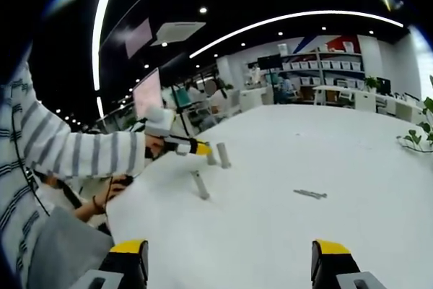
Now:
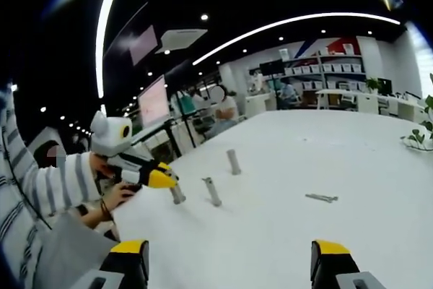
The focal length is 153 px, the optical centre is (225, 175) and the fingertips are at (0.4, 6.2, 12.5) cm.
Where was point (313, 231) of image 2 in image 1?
[303, 227]
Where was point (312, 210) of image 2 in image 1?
[302, 207]
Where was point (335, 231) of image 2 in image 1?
[326, 228]
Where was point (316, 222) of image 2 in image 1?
[306, 218]
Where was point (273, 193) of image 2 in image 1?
[262, 188]
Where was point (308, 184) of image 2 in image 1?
[299, 180]
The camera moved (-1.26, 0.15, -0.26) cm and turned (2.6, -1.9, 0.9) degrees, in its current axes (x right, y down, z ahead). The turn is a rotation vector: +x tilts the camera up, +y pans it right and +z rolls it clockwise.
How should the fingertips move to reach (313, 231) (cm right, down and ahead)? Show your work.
Match in image 1: (303, 227)
Lens distortion: too large to triangulate
Estimated depth ~ 18.6 cm
Right of the camera ~ 12.9 cm
Down from the camera ~ 8.2 cm
Offset = (right, down, depth) - fingertips = (12.9, 8.2, 18.6) - (0.4, 6.2, 12.5) = (12.5, 2.0, 6.1) cm
Between the fingers? no
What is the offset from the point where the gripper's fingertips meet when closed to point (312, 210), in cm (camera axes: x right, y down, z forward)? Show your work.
Match in image 1: (302, 207)
Lens distortion: too large to triangulate
Estimated depth ~ 21.8 cm
Right of the camera ~ 14.4 cm
Down from the camera ~ 5.9 cm
Offset = (right, down, depth) - fingertips = (14.4, 5.9, 21.8) - (0.4, 6.2, 12.5) = (14.0, -0.3, 9.3) cm
Between the fingers? no
